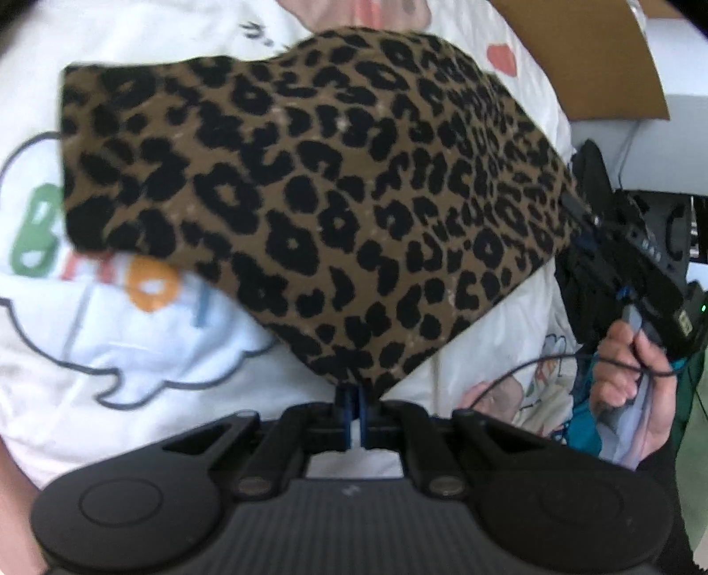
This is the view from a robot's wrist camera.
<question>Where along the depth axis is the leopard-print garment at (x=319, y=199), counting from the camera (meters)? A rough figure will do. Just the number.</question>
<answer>0.15</answer>
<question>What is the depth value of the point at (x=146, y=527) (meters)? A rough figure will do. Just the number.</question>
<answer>0.04</answer>
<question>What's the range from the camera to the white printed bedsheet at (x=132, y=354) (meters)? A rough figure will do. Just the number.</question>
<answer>0.12</answer>
